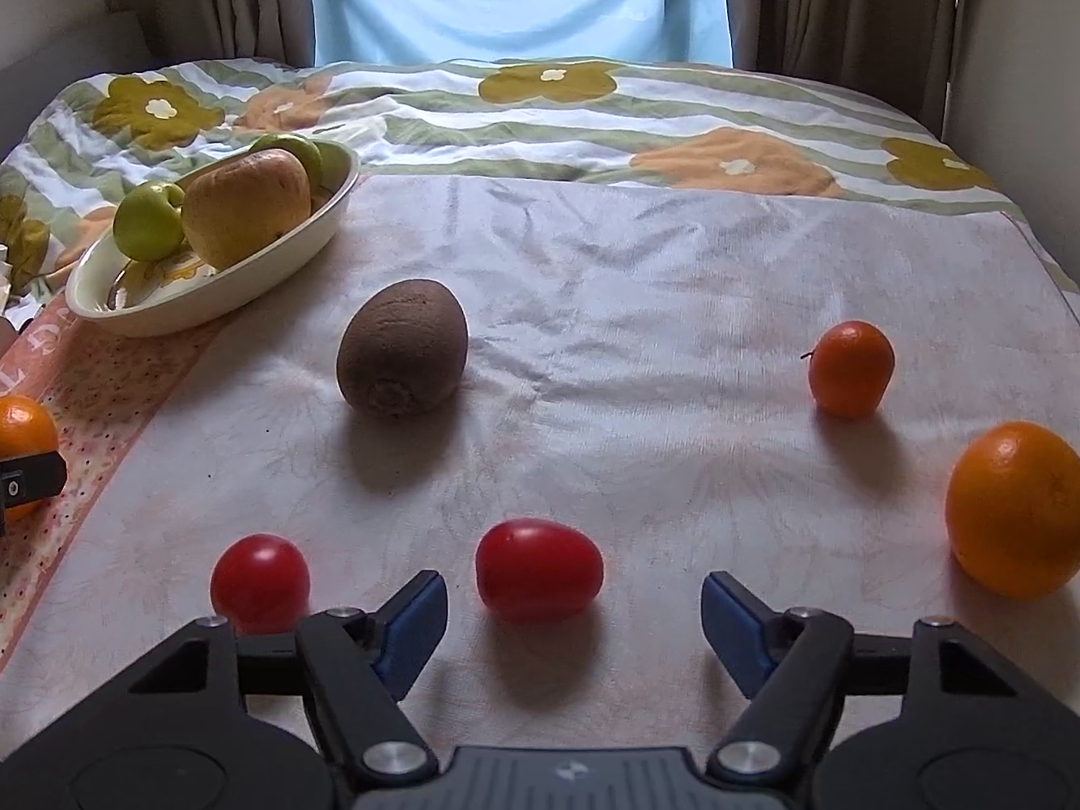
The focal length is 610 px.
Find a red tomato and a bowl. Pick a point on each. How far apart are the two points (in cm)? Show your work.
Red tomato: pixel (537, 569), depth: about 16.1 cm
Bowl: pixel (172, 309), depth: about 24.2 cm
Gap across the image: about 20.7 cm
Depth gap = 24.2 - 16.1 = 8.1 cm
Total distance = sqrt(gap across the image^2 + depth gap^2) = sqrt(20.7^2 + 8.1^2) = 22.2 cm
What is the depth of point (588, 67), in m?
1.036
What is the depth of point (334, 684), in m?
0.072
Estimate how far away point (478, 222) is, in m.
0.322
